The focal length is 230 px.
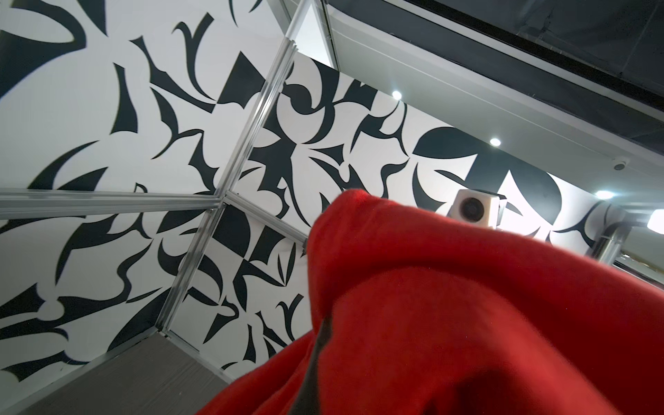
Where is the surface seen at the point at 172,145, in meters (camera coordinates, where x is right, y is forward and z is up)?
(-0.379, 0.529, 0.118)

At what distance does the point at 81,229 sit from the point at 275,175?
442 mm

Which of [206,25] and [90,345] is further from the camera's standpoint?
[90,345]

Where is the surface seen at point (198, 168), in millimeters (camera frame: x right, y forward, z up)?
(-382, 632, 81)

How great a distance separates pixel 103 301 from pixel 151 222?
7.76 inches

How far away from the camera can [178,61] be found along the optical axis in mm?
457

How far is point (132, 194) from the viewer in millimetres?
481

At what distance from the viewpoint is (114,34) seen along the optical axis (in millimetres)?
353

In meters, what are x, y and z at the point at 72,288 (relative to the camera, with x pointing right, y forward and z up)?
(-0.542, 0.472, -0.168)

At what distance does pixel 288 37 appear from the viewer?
2.388 ft

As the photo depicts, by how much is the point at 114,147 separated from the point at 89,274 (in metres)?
0.274

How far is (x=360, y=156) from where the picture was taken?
2.343 ft

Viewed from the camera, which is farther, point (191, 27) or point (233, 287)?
point (233, 287)

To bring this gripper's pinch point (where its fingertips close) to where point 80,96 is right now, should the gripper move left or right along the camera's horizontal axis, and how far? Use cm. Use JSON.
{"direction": "left", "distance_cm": 39.1}

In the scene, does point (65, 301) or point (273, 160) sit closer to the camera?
point (65, 301)

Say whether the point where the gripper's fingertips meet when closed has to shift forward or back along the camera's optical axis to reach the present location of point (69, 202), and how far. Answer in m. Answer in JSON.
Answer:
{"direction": "forward", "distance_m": 0.276}

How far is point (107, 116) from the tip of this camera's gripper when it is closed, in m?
0.526

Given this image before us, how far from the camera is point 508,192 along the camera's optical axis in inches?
25.98

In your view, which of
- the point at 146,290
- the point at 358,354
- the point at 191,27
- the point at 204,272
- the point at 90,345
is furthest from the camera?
the point at 204,272

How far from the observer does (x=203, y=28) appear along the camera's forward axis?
47.3 cm

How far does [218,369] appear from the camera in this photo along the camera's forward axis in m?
0.745

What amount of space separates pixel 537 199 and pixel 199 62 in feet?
3.005

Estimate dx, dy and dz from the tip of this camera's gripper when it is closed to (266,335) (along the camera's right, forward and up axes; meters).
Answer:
(-0.231, 0.655, -0.359)

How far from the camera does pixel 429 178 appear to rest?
27.06 inches

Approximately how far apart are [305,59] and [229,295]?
76.0cm

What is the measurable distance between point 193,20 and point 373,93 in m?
0.470

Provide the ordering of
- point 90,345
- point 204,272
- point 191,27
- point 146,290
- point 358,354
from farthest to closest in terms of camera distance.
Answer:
point 204,272 → point 146,290 → point 90,345 → point 191,27 → point 358,354
